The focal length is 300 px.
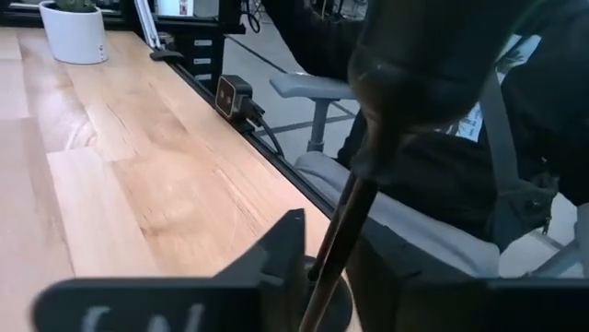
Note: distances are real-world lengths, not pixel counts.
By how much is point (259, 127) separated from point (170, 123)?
115 mm

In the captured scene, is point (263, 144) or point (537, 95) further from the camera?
point (537, 95)

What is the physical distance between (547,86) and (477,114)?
0.11 metres

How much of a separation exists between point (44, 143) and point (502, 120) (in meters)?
0.68

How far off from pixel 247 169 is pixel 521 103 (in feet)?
1.71

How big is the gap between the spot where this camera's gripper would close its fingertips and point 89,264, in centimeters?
18.9

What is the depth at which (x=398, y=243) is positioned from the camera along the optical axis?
75 millimetres

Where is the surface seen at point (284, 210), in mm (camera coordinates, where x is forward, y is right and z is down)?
(289, -12, 41)

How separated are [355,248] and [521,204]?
620 millimetres

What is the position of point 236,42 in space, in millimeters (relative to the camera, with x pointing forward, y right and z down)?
(3731, -765, -1577)

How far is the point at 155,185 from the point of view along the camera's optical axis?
28.1 cm

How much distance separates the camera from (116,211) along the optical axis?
24.8 cm

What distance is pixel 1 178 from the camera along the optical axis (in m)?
0.25

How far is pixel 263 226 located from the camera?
0.27m

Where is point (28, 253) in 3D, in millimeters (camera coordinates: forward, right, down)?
(204, -186, 58)

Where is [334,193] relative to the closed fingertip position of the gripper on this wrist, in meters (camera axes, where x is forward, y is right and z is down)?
(0.494, 0.066, 0.030)

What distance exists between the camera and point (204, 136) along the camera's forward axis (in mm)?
366

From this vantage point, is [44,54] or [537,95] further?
[537,95]

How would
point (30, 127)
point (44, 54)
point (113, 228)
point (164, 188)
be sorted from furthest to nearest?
point (44, 54) > point (30, 127) > point (164, 188) > point (113, 228)

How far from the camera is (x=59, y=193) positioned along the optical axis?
25.1cm

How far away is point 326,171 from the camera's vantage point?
0.65 meters

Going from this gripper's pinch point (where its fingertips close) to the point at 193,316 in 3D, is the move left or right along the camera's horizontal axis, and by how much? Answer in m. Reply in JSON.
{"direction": "left", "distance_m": 0.023}

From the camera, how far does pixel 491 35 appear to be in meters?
0.05

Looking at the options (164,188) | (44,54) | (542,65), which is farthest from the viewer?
(542,65)

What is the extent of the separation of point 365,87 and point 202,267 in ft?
0.67

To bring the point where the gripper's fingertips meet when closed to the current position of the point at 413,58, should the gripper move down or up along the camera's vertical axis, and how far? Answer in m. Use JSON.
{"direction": "up", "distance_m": 0.039}

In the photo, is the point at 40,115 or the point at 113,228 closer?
the point at 113,228
